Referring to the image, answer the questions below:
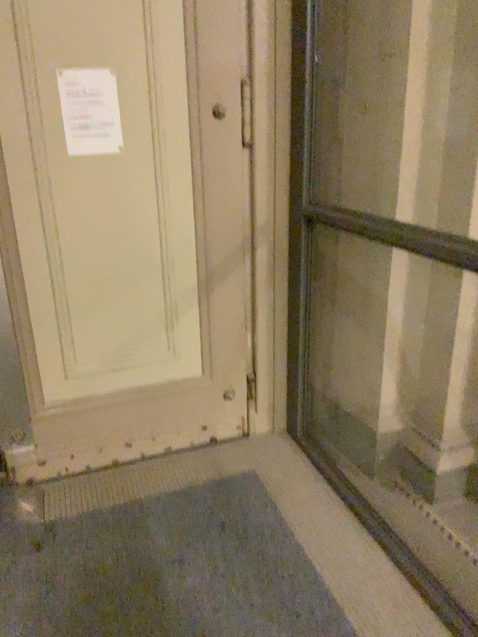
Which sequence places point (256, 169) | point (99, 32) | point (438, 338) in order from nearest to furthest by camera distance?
point (99, 32)
point (438, 338)
point (256, 169)

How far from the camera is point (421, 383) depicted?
7.32 ft

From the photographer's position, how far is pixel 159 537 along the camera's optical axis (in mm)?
2006

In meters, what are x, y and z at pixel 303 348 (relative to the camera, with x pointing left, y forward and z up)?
(-0.33, 2.62, -0.18)

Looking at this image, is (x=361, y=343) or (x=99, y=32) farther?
(x=361, y=343)

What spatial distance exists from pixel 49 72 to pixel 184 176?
0.61 metres

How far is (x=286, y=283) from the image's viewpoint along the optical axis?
2436 millimetres

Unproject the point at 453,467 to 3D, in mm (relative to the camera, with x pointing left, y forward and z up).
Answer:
(-871, 2139, -633)

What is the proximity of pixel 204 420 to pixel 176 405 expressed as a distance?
0.16 meters

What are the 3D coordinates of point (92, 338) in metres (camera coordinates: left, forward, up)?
(0.62, 2.25, -0.11)

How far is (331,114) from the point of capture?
2.25m

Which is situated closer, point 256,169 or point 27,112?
point 27,112

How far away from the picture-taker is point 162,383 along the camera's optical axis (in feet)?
7.96

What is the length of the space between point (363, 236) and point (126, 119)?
1.01 meters

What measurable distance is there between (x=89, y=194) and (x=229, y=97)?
0.68m

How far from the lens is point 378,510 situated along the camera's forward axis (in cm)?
219

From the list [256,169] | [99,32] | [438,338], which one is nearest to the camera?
[99,32]

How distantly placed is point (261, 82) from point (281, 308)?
980 millimetres

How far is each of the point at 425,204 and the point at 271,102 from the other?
29.6 inches

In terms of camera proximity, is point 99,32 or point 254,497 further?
point 254,497

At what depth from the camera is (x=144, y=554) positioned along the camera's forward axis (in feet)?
6.32

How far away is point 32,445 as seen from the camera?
229cm

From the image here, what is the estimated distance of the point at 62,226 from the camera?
2.08 metres
